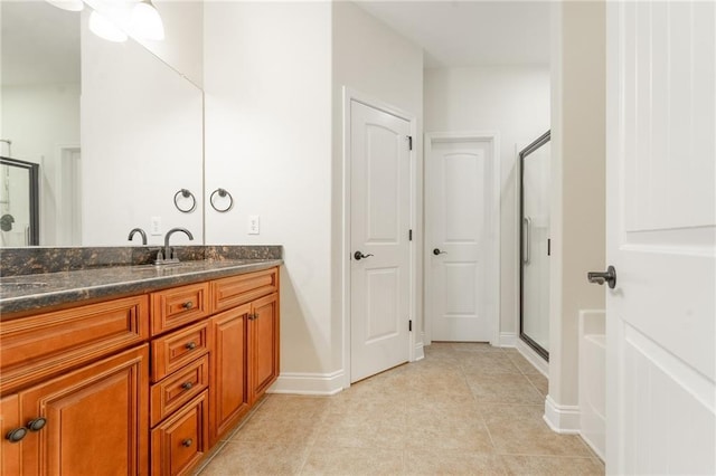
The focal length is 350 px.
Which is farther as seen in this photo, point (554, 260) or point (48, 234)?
point (554, 260)

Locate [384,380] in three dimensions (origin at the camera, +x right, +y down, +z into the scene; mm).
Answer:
(190, 1030, 2498)

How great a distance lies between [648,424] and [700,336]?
0.99 ft

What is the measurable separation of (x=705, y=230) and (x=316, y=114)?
6.85 ft

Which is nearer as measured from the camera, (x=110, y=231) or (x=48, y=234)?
(x=48, y=234)

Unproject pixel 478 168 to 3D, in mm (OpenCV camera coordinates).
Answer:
(1189, -692, 3422)

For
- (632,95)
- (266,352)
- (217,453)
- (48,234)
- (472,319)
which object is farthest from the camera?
(472,319)

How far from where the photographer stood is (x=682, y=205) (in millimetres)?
621

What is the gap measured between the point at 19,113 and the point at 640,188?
6.52 feet

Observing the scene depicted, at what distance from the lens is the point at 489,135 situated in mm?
3334

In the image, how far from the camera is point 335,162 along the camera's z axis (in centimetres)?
232

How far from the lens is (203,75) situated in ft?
7.77

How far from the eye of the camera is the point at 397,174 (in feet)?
9.07

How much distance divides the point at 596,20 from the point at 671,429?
1.94 metres

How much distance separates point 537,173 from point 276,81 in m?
2.19

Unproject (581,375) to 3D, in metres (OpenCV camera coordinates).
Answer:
(1.14, 0.71, 1.77)

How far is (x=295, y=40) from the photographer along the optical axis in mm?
2295

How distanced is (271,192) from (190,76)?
35.9 inches

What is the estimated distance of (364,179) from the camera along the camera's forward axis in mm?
2521

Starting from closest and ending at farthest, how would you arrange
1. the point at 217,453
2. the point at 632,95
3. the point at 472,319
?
the point at 632,95, the point at 217,453, the point at 472,319

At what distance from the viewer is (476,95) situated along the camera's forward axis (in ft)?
11.0

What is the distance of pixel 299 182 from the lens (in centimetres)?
230

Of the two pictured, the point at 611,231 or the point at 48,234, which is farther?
the point at 48,234
